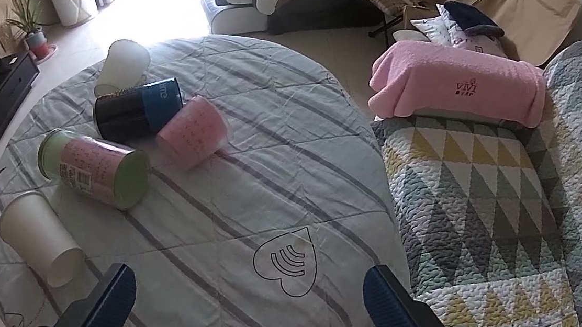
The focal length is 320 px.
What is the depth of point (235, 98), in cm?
43.7
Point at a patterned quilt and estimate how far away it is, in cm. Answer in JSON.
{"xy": [490, 227], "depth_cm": 65.6}
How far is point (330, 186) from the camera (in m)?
0.345
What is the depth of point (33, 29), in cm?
182.1
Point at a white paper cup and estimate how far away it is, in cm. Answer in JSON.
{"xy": [31, 227], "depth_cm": 27.0}
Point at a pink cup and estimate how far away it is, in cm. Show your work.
Pixel: (193, 135)
Endpoints: (171, 158), (218, 111)
Span in pixels = sqrt((218 - 171)**2 + (158 - 111)**2) = 66 px
Actual span ~ 7.3 cm
Depth = focal length * actual span / span in pixels = 320 * 7.3 / 66 = 35.4 cm
